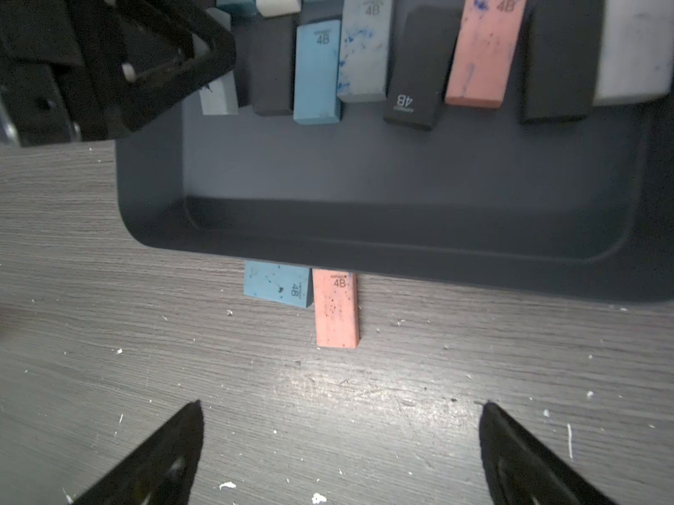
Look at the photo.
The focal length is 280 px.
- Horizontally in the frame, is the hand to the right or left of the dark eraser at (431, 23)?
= left
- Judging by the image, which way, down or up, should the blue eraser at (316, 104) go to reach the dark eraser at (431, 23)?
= up
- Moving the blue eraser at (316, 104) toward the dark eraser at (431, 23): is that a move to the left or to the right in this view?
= right
